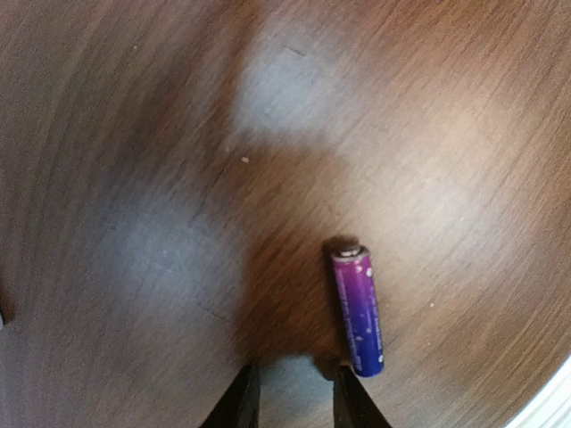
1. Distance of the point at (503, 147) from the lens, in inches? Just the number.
3.1
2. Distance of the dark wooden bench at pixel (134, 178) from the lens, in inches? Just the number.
3.1
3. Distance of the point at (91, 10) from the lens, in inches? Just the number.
2.5
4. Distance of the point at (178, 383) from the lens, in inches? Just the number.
3.8
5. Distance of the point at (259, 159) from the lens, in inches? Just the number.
3.1
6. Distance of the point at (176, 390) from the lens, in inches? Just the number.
3.8
